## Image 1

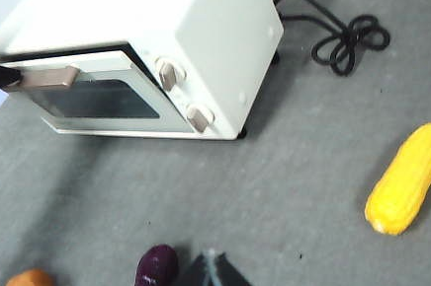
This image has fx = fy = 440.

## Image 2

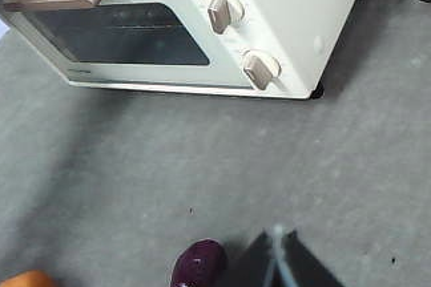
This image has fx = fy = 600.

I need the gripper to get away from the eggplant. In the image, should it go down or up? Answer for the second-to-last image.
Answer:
up
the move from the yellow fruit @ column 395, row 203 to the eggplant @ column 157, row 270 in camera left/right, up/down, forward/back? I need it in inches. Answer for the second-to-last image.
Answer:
9.1 to the left, 3.1 down and 2.9 forward
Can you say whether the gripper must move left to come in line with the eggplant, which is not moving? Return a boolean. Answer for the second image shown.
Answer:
True
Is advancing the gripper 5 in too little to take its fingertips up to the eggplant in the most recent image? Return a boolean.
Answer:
True
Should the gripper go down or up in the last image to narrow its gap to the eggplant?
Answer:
down
